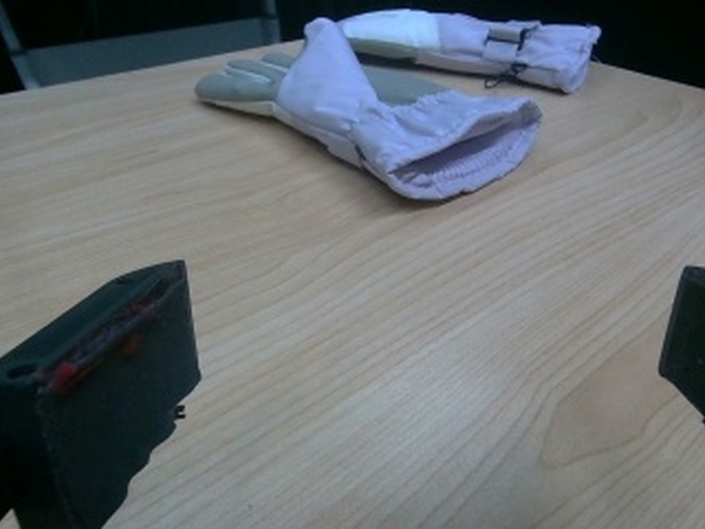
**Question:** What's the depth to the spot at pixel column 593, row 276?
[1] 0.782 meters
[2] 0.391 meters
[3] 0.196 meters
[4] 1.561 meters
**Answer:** 3

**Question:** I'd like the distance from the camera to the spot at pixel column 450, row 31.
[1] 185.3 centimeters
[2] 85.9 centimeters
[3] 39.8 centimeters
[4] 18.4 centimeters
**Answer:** 3

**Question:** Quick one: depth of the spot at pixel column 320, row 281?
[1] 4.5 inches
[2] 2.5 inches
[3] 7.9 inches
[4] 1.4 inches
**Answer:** 3

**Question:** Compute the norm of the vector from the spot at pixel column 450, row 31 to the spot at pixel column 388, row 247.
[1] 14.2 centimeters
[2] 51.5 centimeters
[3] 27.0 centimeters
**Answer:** 3

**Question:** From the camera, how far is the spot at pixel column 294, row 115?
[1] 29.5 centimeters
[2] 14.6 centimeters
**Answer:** 1

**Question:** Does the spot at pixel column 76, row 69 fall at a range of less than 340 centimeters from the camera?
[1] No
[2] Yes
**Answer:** 2

